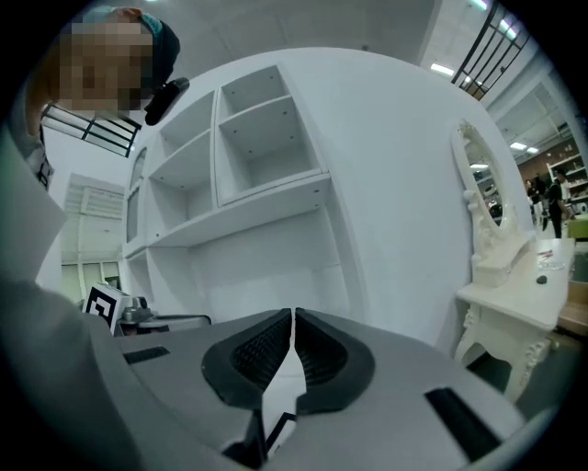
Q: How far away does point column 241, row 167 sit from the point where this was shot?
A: 48.6 centimetres.
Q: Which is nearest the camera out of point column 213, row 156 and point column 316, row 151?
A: Point column 316, row 151.
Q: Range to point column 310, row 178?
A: 29.4 centimetres.
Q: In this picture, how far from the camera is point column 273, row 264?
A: 57.3 centimetres.
